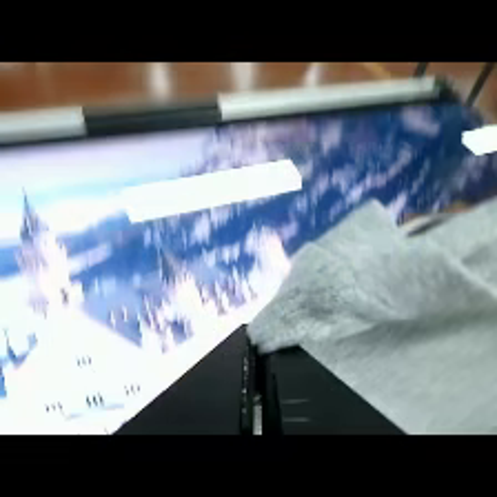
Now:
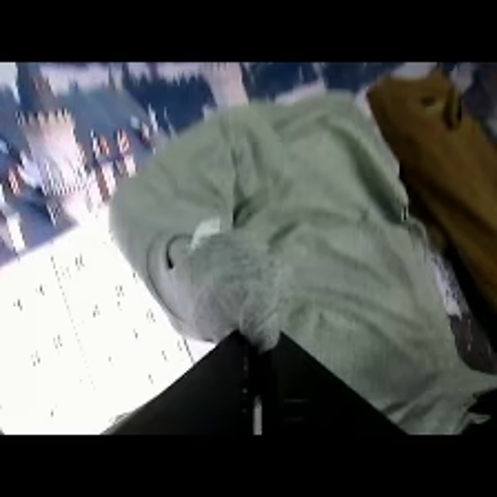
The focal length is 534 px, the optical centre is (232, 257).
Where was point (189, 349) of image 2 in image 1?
hidden
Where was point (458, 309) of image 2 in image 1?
out of view
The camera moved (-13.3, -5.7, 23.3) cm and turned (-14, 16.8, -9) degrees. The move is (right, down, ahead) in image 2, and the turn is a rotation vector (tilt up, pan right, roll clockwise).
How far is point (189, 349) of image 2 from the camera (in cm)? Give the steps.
Match in image 1: hidden, so can't triangulate
Depth: about 50.0 cm
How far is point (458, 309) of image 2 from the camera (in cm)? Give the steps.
Match in image 1: out of view, so can't triangulate
Depth: about 70.3 cm
